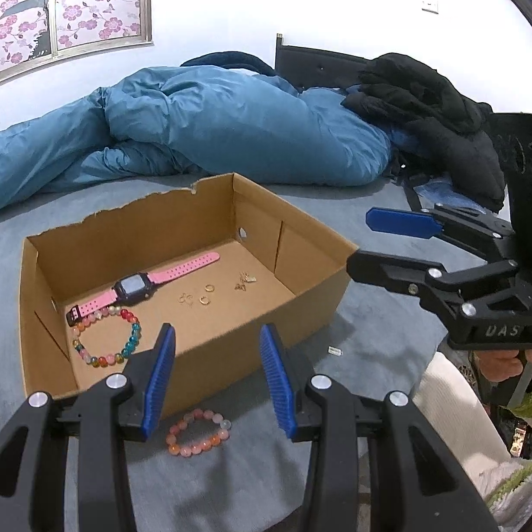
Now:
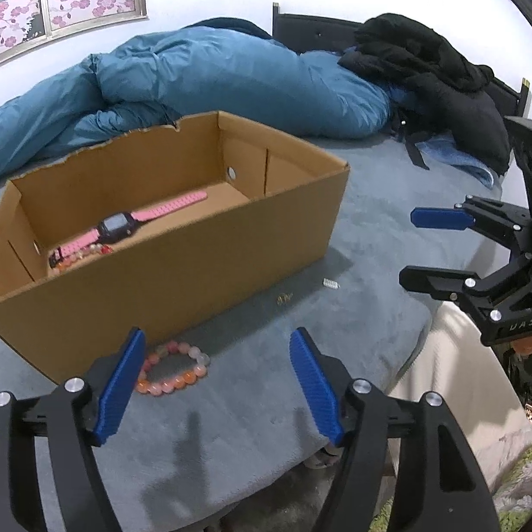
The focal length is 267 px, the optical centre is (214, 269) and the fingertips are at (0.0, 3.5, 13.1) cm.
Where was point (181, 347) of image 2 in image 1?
[206, 414]
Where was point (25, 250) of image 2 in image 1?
[45, 311]
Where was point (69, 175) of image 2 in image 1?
[85, 233]
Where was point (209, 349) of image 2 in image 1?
[230, 416]
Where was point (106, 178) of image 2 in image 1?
[123, 239]
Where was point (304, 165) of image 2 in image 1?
[318, 244]
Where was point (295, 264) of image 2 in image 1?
[304, 332]
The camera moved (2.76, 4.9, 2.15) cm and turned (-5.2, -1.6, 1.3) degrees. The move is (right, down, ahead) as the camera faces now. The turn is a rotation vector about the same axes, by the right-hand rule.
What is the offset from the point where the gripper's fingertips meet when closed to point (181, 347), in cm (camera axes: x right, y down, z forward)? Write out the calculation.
In image 1: (206, 414)
Lens distortion: too large to triangulate
Estimated depth ≈ 20.5 cm
Right of the camera ≈ -2.6 cm
Down from the camera ≈ 6.3 cm
From the fingertips = (right, down, depth) - fingertips = (-2.6, 6.3, 20.5) - (0.0, 3.5, 13.1) = (-2.6, 2.8, 7.4) cm
Is that point where the fingertips would close? no
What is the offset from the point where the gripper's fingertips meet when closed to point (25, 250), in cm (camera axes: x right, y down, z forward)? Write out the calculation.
In image 1: (45, 311)
Lens distortion: too large to triangulate
Estimated depth ≈ 22.8 cm
Right of the camera ≈ -19.9 cm
Down from the camera ≈ -2.0 cm
From the fingertips = (right, down, depth) - fingertips = (-19.9, -2.0, 22.8) - (0.0, 3.5, 13.1) = (-19.9, -5.5, 9.7) cm
Is that point where the fingertips would close? no
